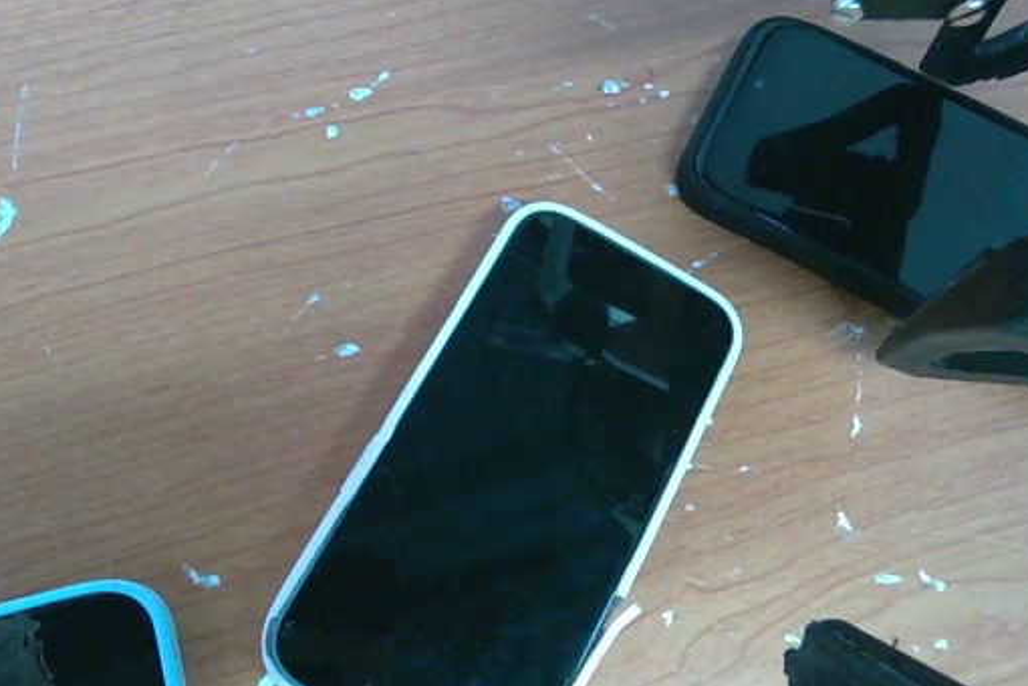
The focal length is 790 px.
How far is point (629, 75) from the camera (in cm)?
25.5
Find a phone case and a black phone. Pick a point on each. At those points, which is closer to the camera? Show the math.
Phone case: at (619, 614), depth ~ 20.7 cm
Black phone: at (829, 154), depth ~ 24.0 cm
Depths: 20.7 < 24.0
Closer: phone case
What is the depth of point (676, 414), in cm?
21.3
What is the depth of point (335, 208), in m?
0.237
